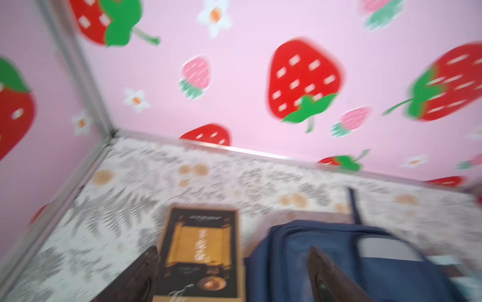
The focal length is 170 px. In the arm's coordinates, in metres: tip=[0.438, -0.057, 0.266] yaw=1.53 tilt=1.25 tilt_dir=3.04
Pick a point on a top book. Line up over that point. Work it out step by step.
Top book: at (201, 248)
Going straight down, the gripper lands: below the image
Error right in the image ≈ -0.019 m
Error up in the image ≈ 0.075 m
Image right, in the arm's axes = (cos(yaw), sin(yaw)) = (cos(1.53), sin(1.53)) = (0.041, 0.999)
Image up, in the arm's axes = (-sin(yaw), cos(yaw)) = (-0.999, 0.041)
Move = error right × image right + error up × image up = -0.019 × (0.041, 0.999) + 0.075 × (-0.999, 0.041) = (-0.076, -0.016) m
Goal = tip + move = (0.438, -0.057) + (-0.076, -0.016) = (0.362, -0.073) m
Distance to move = √((-0.076)² + (-0.016)²) = 0.078 m
Already lined up (within 0.02 m)? 0.078 ≥ 0.02, so no
